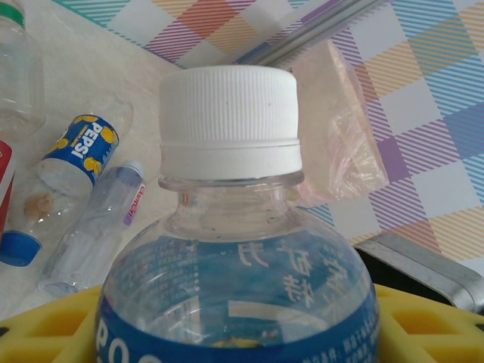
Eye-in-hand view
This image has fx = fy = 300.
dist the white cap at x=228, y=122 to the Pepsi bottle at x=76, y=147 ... 11.3 in
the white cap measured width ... 1.5 in
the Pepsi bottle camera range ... 12.1 in
